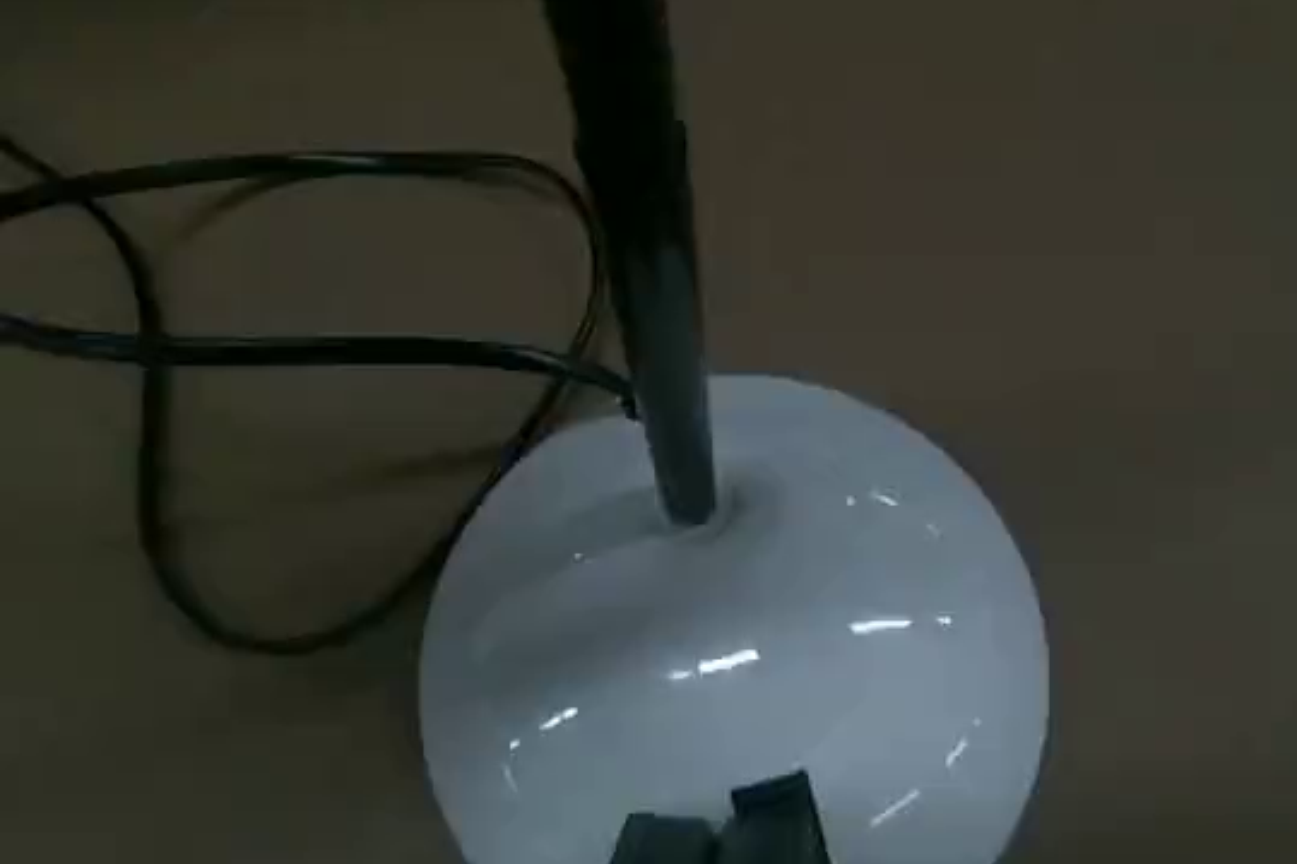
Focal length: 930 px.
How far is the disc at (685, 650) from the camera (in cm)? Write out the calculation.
True span ≈ 13.8 cm
Edges: (426, 631), (1045, 677)
Apparent span = √((1045 − 426)² + (677 − 631)²) = 621 px
Distance = focal length × true span / apparent span = 930 × 13.8 / 621 = 20.7 cm
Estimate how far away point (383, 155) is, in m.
0.25
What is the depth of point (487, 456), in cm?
22.8
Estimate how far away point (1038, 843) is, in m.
0.20
